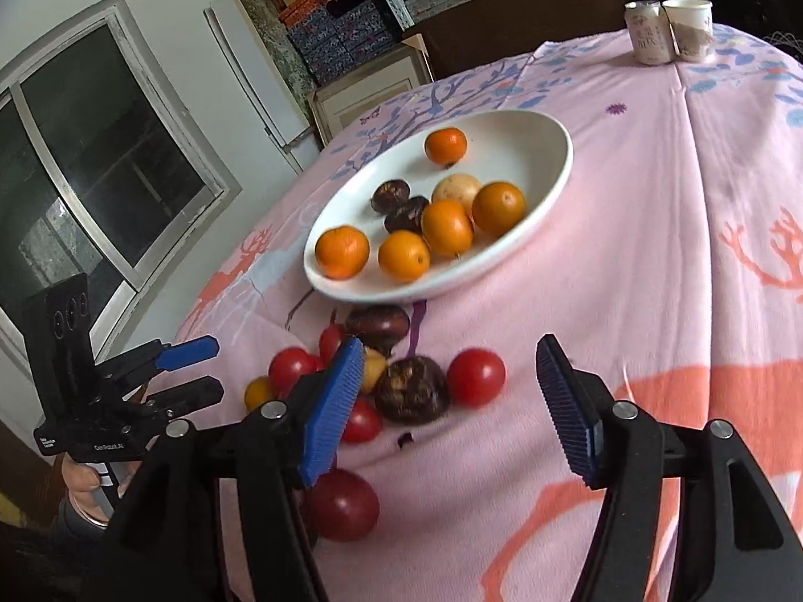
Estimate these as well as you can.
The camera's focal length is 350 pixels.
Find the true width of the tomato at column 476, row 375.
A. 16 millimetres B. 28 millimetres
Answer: B.
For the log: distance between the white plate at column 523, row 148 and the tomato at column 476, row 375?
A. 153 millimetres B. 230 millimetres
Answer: B.
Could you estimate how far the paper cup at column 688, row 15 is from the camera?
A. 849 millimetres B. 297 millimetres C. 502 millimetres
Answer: B.
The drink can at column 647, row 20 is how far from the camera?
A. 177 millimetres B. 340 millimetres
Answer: B.
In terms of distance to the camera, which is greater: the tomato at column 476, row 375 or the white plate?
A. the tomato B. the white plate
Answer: B.
